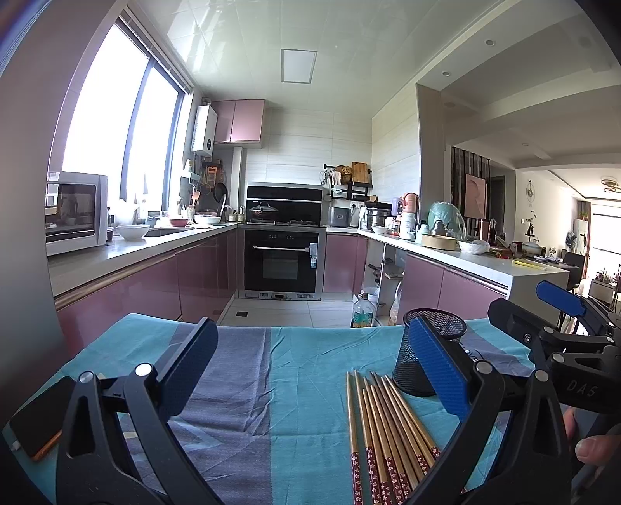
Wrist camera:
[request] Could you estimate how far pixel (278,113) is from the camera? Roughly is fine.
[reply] 270 centimetres.
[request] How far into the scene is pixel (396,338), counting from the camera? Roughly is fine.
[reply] 38 centimetres.
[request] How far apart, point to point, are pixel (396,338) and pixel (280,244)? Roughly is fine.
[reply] 212 centimetres.
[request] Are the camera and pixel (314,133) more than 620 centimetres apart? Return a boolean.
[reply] False
